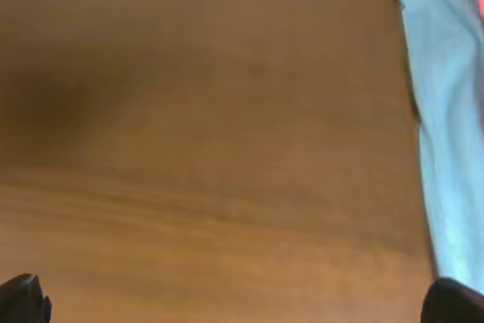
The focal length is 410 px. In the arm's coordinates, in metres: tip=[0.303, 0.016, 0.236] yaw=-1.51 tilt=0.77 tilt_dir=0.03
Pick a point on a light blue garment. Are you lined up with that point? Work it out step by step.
Light blue garment: at (483, 256)
Spot straight below the gripper: (223, 295)
Error right in the picture ≈ 0.208 m
Error up in the picture ≈ 0.031 m
Picture right, in the arm's axes = (cos(yaw), sin(yaw)) = (cos(-1.51), sin(-1.51)) = (0.061, -0.998)
Picture up, in the arm's axes = (-sin(yaw), cos(yaw)) = (0.998, 0.061)
Move = error right · picture right + error up · picture up = 0.208 · (0.061, -0.998) + 0.031 · (0.998, 0.061) = (0.044, -0.206) m
Goal = tip + move = (0.303, 0.016) + (0.044, -0.206) = (0.347, -0.190) m
Distance to move = √(0.044² + (-0.206)²) = 0.211 m
Lined up (within 0.02 m)? 0.211 ≥ 0.02, so no
